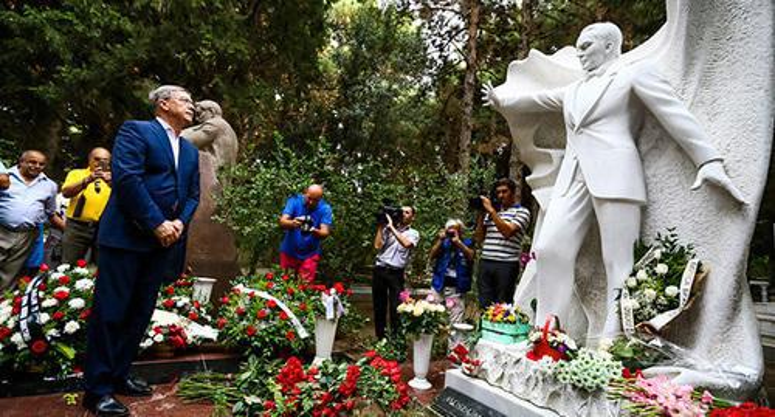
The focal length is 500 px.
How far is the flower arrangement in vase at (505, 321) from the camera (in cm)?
355.3
